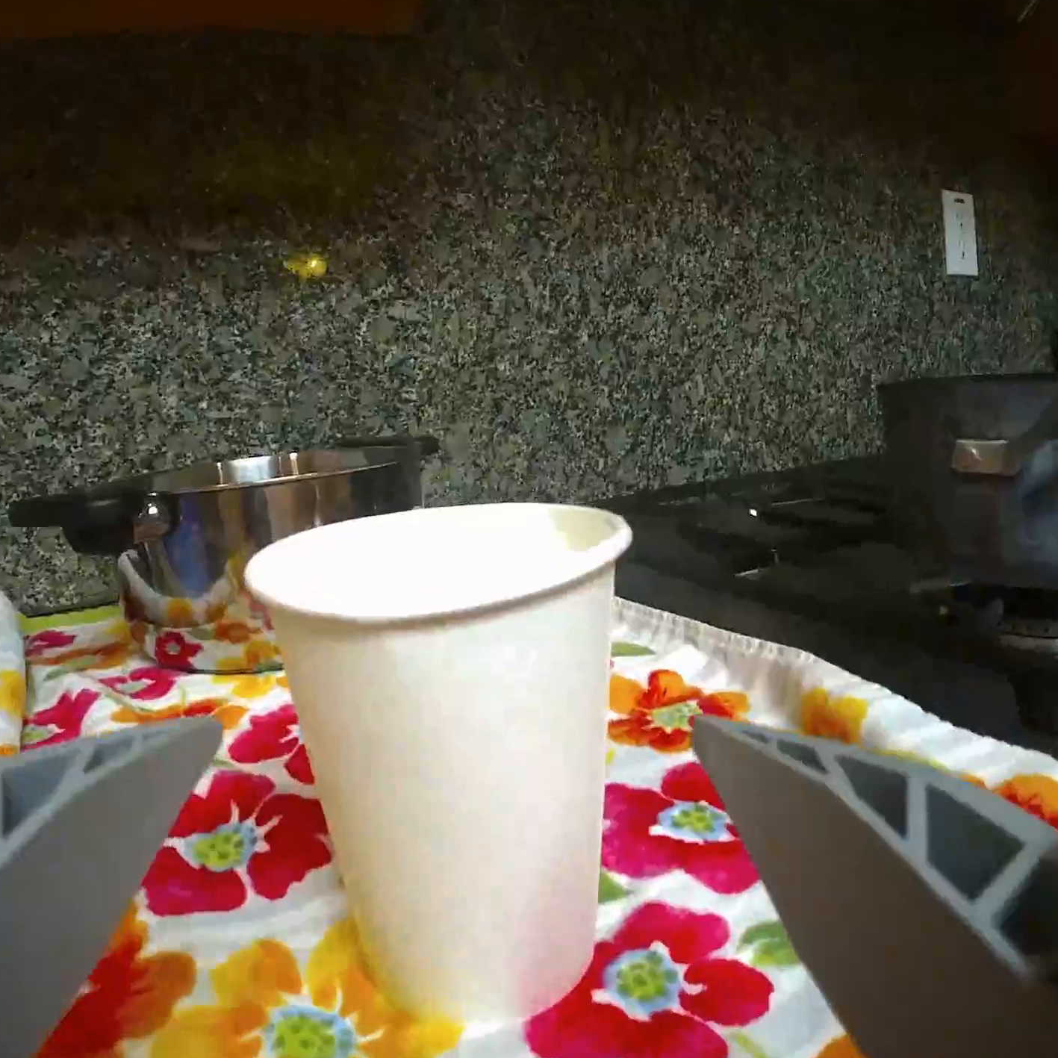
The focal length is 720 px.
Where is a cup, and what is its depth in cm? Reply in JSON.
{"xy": [444, 638], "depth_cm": 12.5}
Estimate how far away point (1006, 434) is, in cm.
29.2
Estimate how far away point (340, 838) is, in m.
0.153
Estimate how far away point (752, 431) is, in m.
0.794
